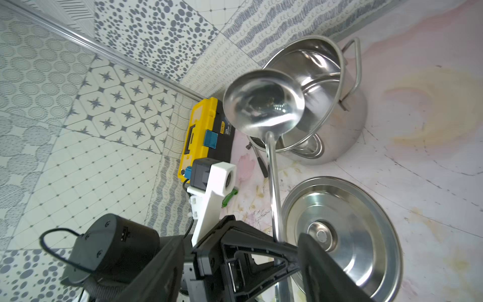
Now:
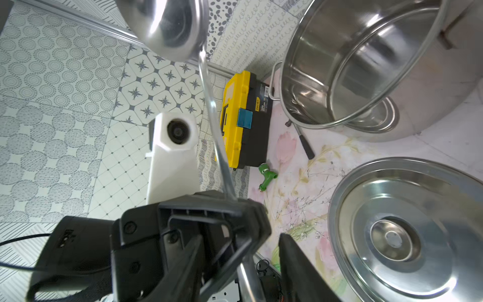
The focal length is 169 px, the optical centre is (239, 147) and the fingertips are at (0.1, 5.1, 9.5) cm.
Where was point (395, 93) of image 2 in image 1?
[320, 132]
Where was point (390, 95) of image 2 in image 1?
[317, 133]
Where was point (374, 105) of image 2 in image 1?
[308, 138]
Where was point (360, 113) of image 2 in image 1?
[300, 143]
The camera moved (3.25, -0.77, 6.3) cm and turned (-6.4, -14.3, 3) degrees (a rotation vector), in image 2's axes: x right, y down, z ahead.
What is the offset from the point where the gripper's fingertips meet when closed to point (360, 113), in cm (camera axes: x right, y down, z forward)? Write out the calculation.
Same point in image 1: (300, 143)
Lens distortion: small
Without the rotation = (300, 143) rotated by (6.4, 14.3, -3) degrees = (354, 117)
Shift in x = 354 − 360 = -6 px, too small to triangulate
Depth ≈ 21.9 cm
Right of the camera ≈ 15.8 cm
Down from the camera ≈ -4.1 cm
From the fingertips = (right, down, depth) − fingertips = (15.8, -4.1, 21.9) − (0.1, 5.1, 9.5) = (15.7, -9.2, 12.4) cm
Would the fingertips close on that exact spot? no
